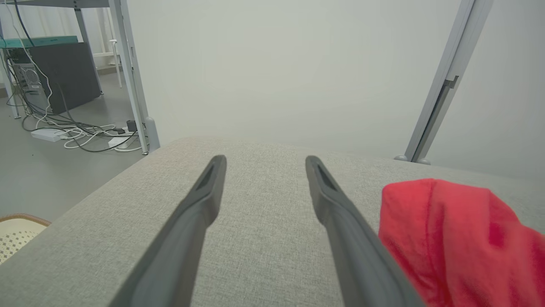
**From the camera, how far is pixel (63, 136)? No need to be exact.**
roughly 130 centimetres

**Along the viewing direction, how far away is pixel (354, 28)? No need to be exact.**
roughly 57 centimetres

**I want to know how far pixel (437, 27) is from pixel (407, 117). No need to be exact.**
roughly 25 centimetres

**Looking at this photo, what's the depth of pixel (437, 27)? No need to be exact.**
roughly 52 centimetres

